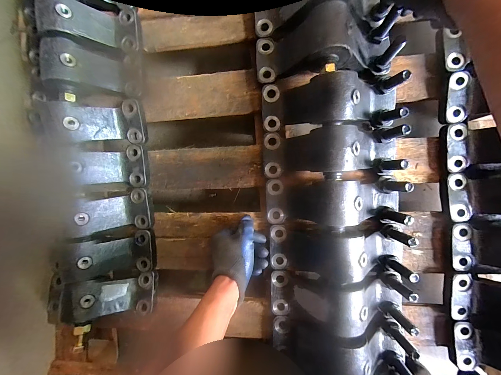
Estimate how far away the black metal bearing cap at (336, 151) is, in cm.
35.7
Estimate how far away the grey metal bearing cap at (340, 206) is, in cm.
36.1
